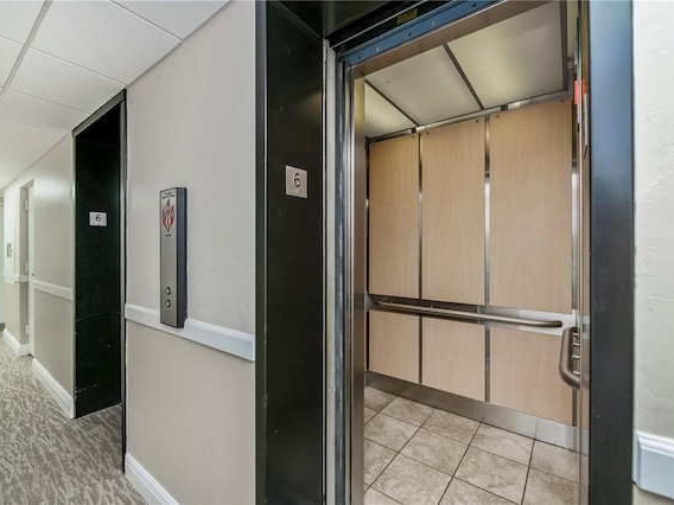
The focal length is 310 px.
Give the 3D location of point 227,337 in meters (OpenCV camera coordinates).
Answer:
(-0.50, 0.39, 1.42)

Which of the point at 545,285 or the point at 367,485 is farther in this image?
the point at 545,285

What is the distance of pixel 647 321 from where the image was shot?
0.72 m

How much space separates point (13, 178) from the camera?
4738mm

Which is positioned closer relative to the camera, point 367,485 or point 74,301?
point 367,485

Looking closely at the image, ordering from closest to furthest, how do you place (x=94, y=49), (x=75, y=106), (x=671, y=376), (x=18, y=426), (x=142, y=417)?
(x=671, y=376) → (x=94, y=49) → (x=142, y=417) → (x=75, y=106) → (x=18, y=426)

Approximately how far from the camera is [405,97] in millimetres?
2551

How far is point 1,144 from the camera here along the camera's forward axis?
3225mm

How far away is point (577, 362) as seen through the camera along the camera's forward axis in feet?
5.17

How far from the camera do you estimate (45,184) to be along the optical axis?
367 cm

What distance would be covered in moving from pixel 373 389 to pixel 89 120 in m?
3.75

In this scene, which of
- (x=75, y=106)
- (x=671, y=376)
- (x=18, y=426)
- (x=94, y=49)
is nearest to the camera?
(x=671, y=376)

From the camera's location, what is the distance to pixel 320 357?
146cm

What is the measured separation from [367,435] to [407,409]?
631 mm

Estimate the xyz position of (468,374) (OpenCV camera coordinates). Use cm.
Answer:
(124, 115, 286)

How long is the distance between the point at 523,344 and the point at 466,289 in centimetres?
64

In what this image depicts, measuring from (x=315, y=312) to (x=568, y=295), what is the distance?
85.7 inches

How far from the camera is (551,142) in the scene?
2.48m

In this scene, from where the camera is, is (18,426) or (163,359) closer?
(163,359)

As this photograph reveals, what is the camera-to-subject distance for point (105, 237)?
310 cm

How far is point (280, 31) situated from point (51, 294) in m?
3.92

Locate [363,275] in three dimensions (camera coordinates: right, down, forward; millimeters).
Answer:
(144, 122, 1610)

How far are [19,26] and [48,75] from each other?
496 millimetres
